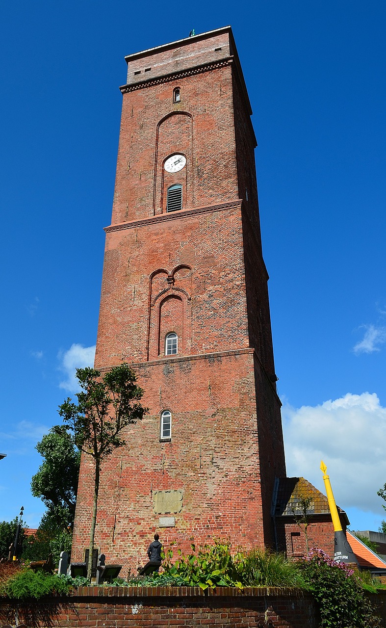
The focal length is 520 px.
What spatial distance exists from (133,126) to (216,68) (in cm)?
466

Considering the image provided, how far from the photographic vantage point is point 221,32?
2489 cm

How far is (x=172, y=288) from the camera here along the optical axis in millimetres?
19609

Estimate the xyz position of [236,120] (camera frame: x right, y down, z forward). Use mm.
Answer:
(1899, -8493, 22984)

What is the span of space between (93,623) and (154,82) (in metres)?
23.4

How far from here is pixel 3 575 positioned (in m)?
8.90

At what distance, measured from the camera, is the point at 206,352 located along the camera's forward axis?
17.8 m

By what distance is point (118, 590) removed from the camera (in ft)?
27.8

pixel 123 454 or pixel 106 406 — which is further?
pixel 123 454

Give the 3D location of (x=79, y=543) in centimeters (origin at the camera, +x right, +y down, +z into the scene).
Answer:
(-348, 704, 1605)

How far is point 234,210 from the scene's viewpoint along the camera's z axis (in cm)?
2006

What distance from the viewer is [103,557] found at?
587 inches

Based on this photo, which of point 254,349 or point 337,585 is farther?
point 254,349

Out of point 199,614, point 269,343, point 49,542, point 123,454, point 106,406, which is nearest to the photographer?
point 199,614

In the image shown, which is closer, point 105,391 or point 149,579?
point 149,579

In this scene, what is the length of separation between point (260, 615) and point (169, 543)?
6443 millimetres

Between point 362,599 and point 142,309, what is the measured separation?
11.8m

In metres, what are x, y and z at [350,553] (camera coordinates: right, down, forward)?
(4.42, 6.73, 14.66)

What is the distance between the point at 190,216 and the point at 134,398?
895 cm

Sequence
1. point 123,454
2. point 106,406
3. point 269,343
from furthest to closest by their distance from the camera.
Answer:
point 269,343
point 123,454
point 106,406

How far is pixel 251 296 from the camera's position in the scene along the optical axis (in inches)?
777

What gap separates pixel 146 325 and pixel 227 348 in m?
3.36

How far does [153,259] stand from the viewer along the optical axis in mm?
20375
